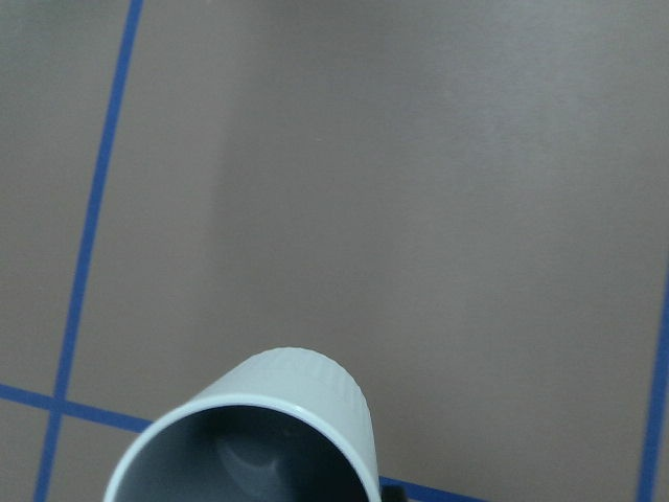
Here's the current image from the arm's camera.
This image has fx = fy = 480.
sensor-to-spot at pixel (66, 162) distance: 36 cm
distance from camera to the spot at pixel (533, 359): 31 cm
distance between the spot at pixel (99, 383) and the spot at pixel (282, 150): 21 cm
